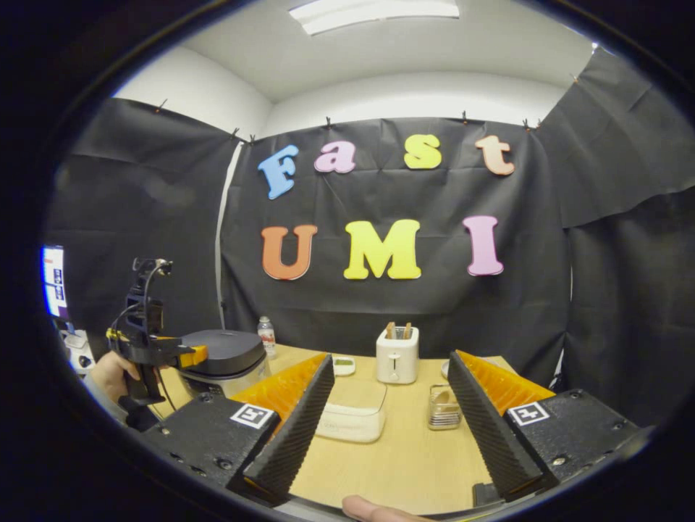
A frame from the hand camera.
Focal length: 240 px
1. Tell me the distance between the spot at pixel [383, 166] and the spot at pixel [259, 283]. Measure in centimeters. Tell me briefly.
About 95.8 cm, straight-line.
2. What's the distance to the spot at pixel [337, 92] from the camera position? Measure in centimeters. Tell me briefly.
143.9 cm from the camera.
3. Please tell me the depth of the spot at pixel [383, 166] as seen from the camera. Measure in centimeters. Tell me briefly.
Approximately 116.8 cm.
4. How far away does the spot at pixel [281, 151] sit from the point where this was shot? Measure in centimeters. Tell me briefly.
124.4 cm.
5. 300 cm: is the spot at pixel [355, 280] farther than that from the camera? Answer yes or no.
No.
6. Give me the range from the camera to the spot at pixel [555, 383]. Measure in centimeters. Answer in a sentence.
The spot at pixel [555, 383] sits about 65.3 cm away.
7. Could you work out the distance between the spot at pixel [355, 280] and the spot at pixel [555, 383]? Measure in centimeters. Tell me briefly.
Approximately 125.4 cm.
